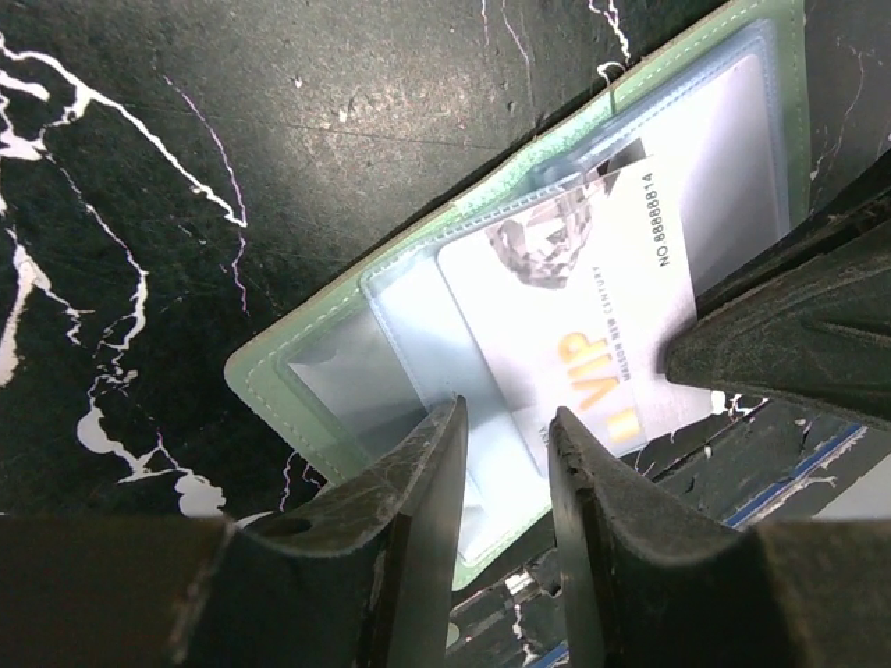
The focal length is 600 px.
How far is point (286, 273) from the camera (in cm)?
11.6
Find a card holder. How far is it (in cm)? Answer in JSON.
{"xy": [332, 375], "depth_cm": 13.1}
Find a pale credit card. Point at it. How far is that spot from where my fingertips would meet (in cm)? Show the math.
Where the fingertips would meet: pixel (501, 411), depth ≈ 14.9 cm
Pale credit card: pixel (568, 277), depth ≈ 13.8 cm
Ahead = object depth - fingertip depth = 13.8 - 14.9 = -1.1 cm
Right of the fingertips ≈ 1.5 cm
Down from the fingertips ≈ -3.2 cm
Straight-line distance = sqrt(ahead^2 + right^2 + down^2) = sqrt((-1.1)^2 + 1.5^2 + (-3.2)^2) = 3.7 cm
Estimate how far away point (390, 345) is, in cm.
13.3
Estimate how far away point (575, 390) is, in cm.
15.8
